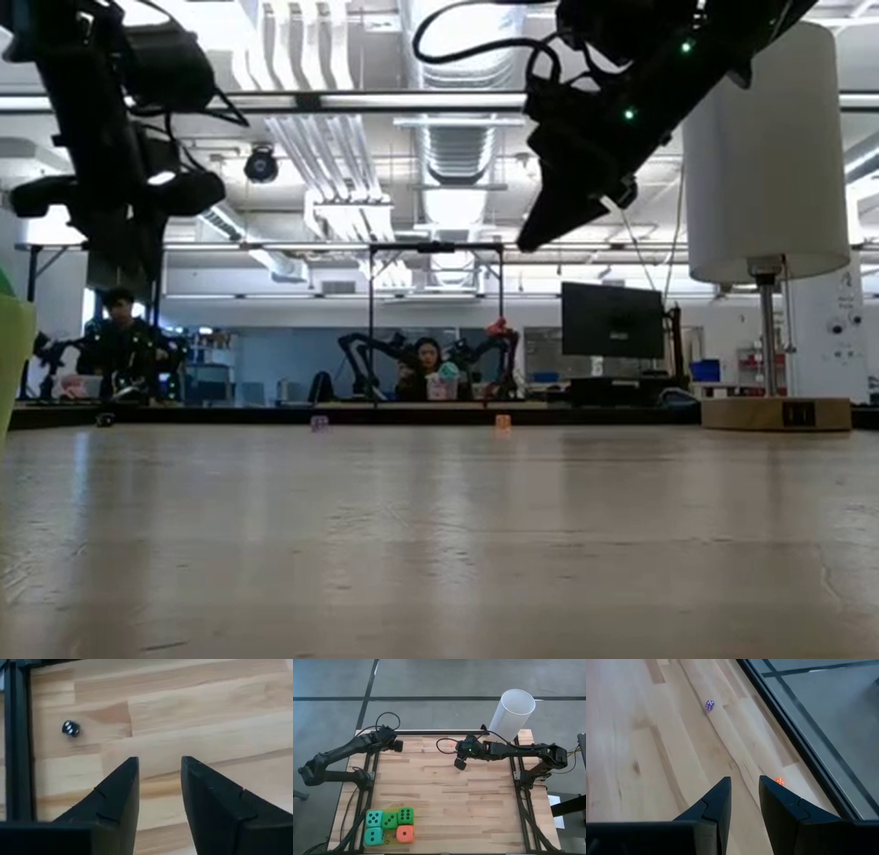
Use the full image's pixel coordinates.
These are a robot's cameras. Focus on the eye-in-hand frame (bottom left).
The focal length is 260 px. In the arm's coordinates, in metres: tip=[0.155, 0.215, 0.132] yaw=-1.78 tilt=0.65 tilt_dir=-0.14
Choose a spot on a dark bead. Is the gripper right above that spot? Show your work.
Dark bead: at (70, 728)
Going straight down, the gripper lands at: (157, 785)
Error right in the image ≈ -0.084 m
Error up in the image ≈ 0.055 m
Image right, in the arm's axes = (cos(yaw), sin(yaw)) = (cos(-1.78), sin(-1.78)) = (-0.208, -0.978)
Image up, in the arm's axes = (-sin(yaw), cos(yaw)) = (0.978, -0.208)
Move = error right × image right + error up × image up = -0.084 × (-0.208, -0.978) + 0.055 × (0.978, -0.208) = (0.071, 0.071) m
New position = tip + move = (0.155, 0.215) + (0.071, 0.071) = (0.226, 0.286) m
Distance to move = √(0.071² + 0.071²) = 0.100 m
Lined up (within 0.02 m)? 0.100 ≥ 0.02, so no
